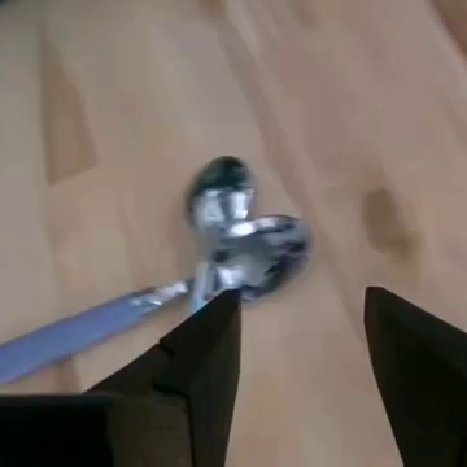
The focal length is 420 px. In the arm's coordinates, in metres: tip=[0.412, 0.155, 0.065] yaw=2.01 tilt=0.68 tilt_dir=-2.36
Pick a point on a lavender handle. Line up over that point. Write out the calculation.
Lavender handle: at (83, 330)
Where the gripper would land: (335, 322)
Gap right in the image ≈ -0.112 m
Gap up in the image ≈ -0.004 m
Image right, in the arm's axes = (cos(yaw), sin(yaw)) = (cos(2.01), sin(2.01)) = (-0.425, 0.905)
Image up, in the arm's axes = (-sin(yaw), cos(yaw)) = (-0.905, -0.425)
Move = gap right · image right + gap up · image up = -0.112 · (-0.425, 0.905) + (-0.004) · (-0.905, -0.425) = (0.051, -0.100) m
New position = tip + move = (0.412, 0.155) + (0.051, -0.100) = (0.463, 0.055) m
Length of the move = √(0.051² + (-0.100)²) = 0.112 m
Lined up before moving (within 0.02 m)? 0.112 ≥ 0.02, so no
